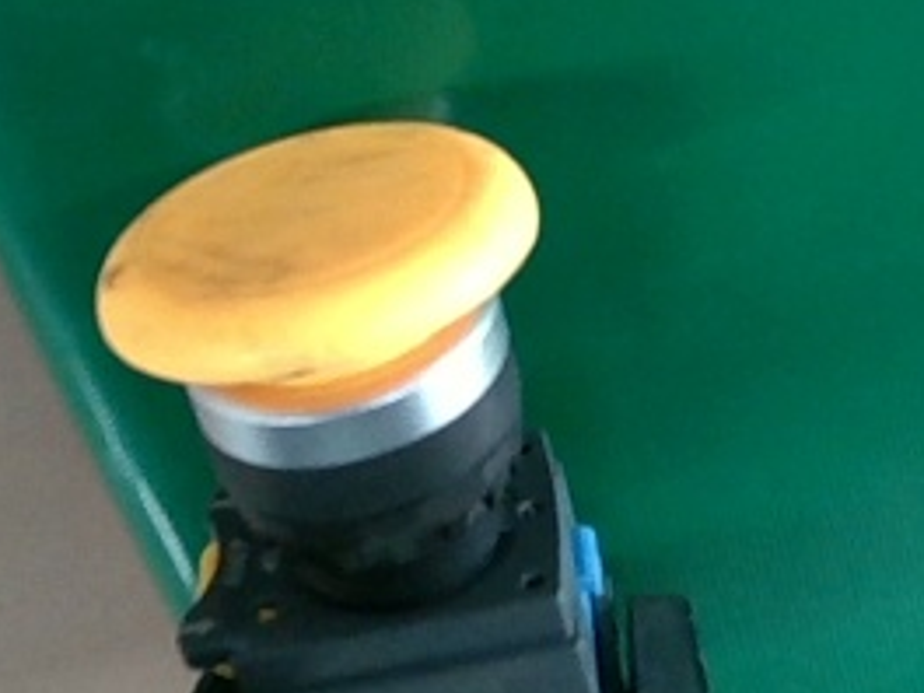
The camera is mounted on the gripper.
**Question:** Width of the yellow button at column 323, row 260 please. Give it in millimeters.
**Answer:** The yellow button at column 323, row 260: about 38 mm.

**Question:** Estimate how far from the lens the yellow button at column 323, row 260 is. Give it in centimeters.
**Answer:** 11 cm.

